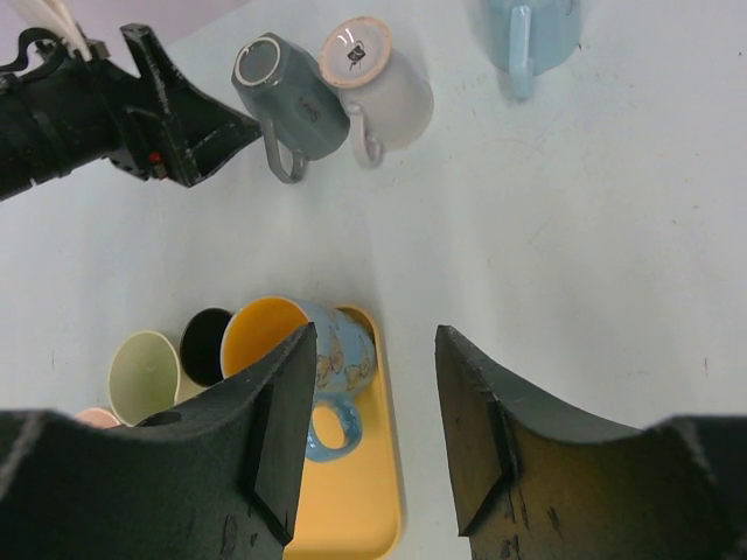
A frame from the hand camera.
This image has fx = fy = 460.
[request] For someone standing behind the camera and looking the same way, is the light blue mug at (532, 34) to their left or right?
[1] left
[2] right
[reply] 2
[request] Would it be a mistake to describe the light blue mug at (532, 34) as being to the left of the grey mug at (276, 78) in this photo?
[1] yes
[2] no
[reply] 1
